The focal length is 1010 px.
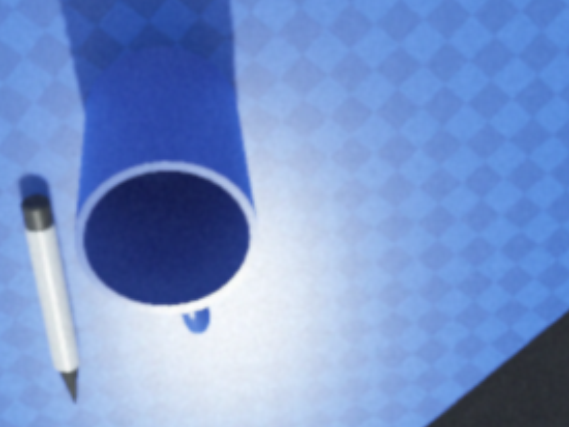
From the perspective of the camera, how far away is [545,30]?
1.445ft

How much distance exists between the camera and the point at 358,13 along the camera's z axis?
42.6 cm

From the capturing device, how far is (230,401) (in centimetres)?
53.9

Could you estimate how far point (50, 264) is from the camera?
46.1cm

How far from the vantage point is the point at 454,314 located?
52.4cm

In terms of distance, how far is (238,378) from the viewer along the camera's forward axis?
1.741ft

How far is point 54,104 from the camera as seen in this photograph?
0.432 meters
